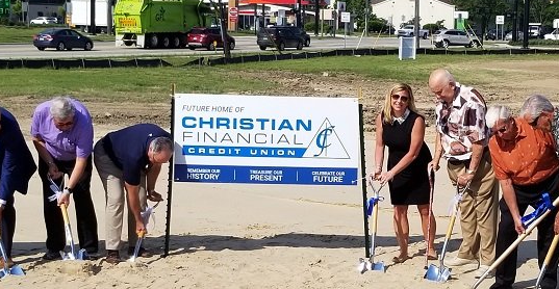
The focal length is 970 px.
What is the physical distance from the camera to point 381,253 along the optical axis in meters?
9.64

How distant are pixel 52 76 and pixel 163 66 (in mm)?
6663

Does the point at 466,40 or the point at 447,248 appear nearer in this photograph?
the point at 447,248

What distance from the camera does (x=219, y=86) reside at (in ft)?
92.3

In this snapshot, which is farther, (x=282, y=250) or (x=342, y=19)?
(x=342, y=19)

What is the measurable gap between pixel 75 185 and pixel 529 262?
4.31m

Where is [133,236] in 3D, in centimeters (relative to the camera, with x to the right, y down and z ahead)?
(-138, 87, 921)

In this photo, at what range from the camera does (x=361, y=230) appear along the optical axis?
10890 mm

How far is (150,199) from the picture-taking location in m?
8.93

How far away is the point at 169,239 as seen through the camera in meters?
9.67

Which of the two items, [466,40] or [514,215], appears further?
[466,40]

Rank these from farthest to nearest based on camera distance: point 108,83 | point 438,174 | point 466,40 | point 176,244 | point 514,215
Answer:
point 466,40
point 108,83
point 438,174
point 176,244
point 514,215

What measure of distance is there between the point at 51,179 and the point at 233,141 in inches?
68.0

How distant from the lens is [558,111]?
7.78 m

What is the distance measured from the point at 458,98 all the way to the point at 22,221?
5073 mm

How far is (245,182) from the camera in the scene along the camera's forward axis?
920 centimetres

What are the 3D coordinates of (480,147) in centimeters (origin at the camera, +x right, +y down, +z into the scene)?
(174, 2, 857)

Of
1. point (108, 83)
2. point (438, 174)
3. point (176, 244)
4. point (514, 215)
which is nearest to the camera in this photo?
point (514, 215)

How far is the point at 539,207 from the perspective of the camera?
323 inches

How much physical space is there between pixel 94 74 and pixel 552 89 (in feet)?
48.4

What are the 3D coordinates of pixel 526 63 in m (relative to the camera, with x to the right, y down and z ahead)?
(11.26, -3.70, 45.17)

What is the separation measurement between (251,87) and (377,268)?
20.0 meters

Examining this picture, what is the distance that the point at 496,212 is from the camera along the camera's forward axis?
29.2 ft
